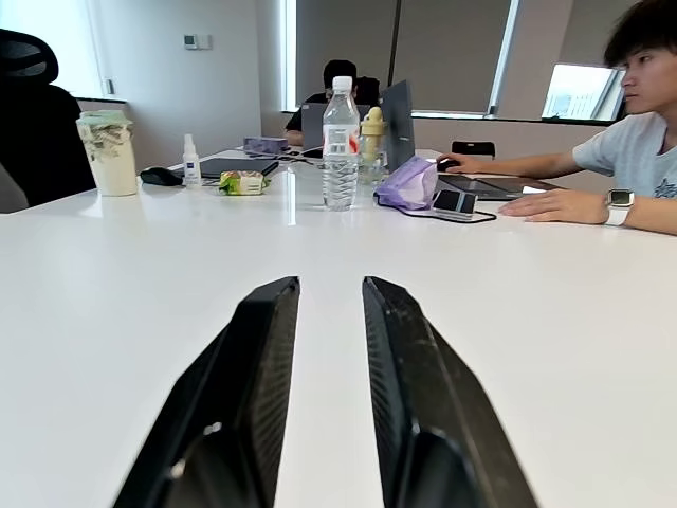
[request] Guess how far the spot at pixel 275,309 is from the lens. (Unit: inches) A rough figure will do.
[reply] Depth: 3 in.
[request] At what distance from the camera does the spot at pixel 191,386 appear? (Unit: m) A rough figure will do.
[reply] 0.06 m from the camera.
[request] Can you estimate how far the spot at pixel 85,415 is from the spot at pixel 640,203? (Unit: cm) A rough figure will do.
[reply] Approximately 84 cm.
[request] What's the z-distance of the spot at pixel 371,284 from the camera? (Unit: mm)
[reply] The depth is 88 mm.
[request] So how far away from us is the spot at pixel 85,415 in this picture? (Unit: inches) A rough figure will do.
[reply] Somewhere near 8 in.
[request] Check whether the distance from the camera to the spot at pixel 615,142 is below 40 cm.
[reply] no
